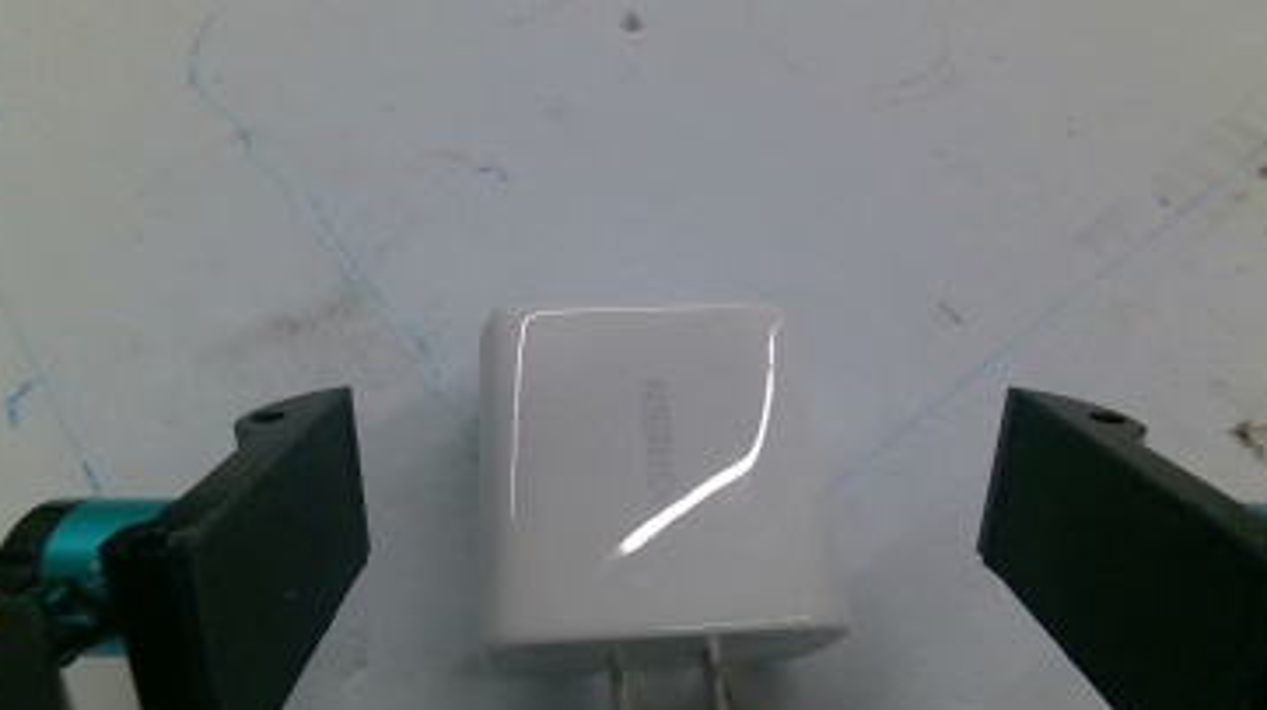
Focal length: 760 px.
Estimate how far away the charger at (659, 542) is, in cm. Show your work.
Real span ≈ 4.4 cm
Edge pixels: (485, 547), (832, 539)
Span in the image = √((832 - 485)² + (547 - 539)²) = 347 px
Depth = focal length × real span / span in the image = 760 × 4.4 / 347 = 9.6 cm
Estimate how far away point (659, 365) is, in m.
0.107
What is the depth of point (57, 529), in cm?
7.3
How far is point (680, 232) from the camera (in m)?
0.153
